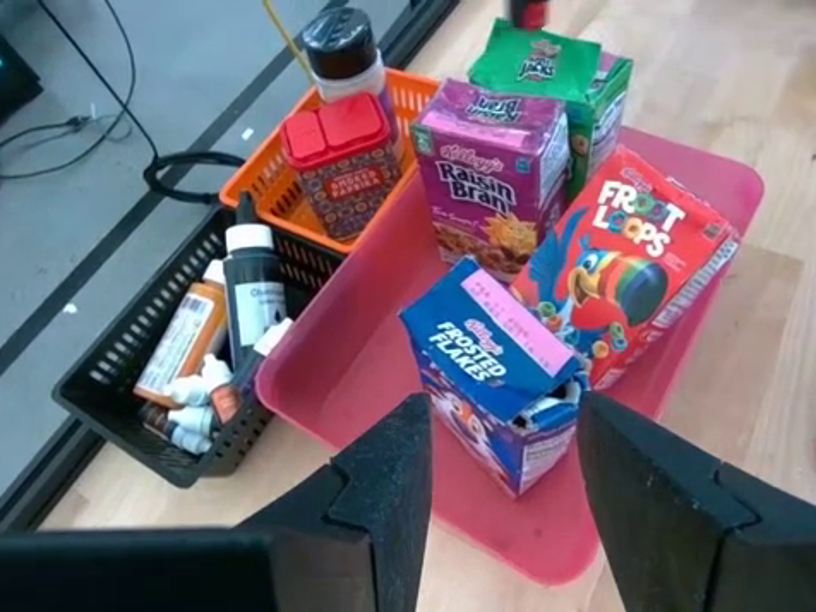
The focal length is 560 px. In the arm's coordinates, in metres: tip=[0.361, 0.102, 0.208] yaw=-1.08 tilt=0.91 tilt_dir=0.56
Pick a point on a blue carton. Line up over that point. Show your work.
Blue carton: at (501, 371)
Spot straight below the gripper: (508, 566)
Offset right in the image ≈ 0.001 m
Offset up in the image ≈ 0.054 m
Image right, in the arm's axes = (cos(yaw), sin(yaw)) = (cos(-1.08), sin(-1.08)) = (0.471, -0.882)
Image up, in the arm's axes = (-sin(yaw), cos(yaw)) = (0.882, 0.471)
Move = offset right × image right + offset up × image up = 0.001 × (0.471, -0.882) + 0.054 × (0.882, 0.471) = (0.048, 0.025) m
New position = tip + move = (0.361, 0.102) + (0.048, 0.025) = (0.409, 0.127) m
Length of the move = √(0.048² + 0.025²) = 0.054 m
Lined up before moving (within 0.02 m)? 0.054 ≥ 0.02, so no
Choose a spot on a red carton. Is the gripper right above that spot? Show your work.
Red carton: at (642, 246)
Spot straight below the gripper: (508, 566)
Offset right in the image ≈ 0.074 m
Offset up in the image ≈ 0.133 m
Image right, in the arm's axes = (cos(yaw), sin(yaw)) = (cos(-1.08), sin(-1.08)) = (0.471, -0.882)
Image up, in the arm's axes = (-sin(yaw), cos(yaw)) = (0.882, 0.471)
Move = offset right × image right + offset up × image up = 0.074 × (0.471, -0.882) + 0.133 × (0.882, 0.471) = (0.152, -0.003) m
New position = tip + move = (0.361, 0.102) + (0.152, -0.003) = (0.513, 0.099) m
Length of the move = √(0.152² + (-0.003)²) = 0.152 m
Lined up (within 0.02 m)? 0.152 ≥ 0.02, so no
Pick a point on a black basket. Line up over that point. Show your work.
Black basket: at (93, 391)
Spot straight below the gripper: (508, 566)
Offset right in the image ≈ -0.239 m
Offset up in the image ≈ 0.092 m
Image right, in the arm's axes = (cos(yaw), sin(yaw)) = (cos(-1.08), sin(-1.08)) = (0.471, -0.882)
Image up, in the arm's axes = (-sin(yaw), cos(yaw)) = (0.882, 0.471)
Move = offset right × image right + offset up × image up = -0.239 × (0.471, -0.882) + 0.092 × (0.882, 0.471) = (-0.031, 0.254) m
New position = tip + move = (0.361, 0.102) + (-0.031, 0.254) = (0.330, 0.356) m
Length of the move = √((-0.031)² + 0.254²) = 0.256 m
Lined up before moving (within 0.02 m)? 0.256 ≥ 0.02, so no
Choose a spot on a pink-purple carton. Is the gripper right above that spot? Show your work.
Pink-purple carton: at (489, 136)
Spot straight below the gripper: (508, 566)
Offset right in the image ≈ 0.002 m
Offset up in the image ≈ 0.174 m
Image right, in the arm's axes = (cos(yaw), sin(yaw)) = (cos(-1.08), sin(-1.08)) = (0.471, -0.882)
Image up, in the arm's axes = (-sin(yaw), cos(yaw)) = (0.882, 0.471)
Move = offset right × image right + offset up × image up = 0.002 × (0.471, -0.882) + 0.174 × (0.882, 0.471) = (0.154, 0.080) m
New position = tip + move = (0.361, 0.102) + (0.154, 0.080) = (0.515, 0.182) m
Length of the move = √(0.154² + 0.080²) = 0.174 m
Lined up (within 0.02 m)? 0.174 ≥ 0.02, so no
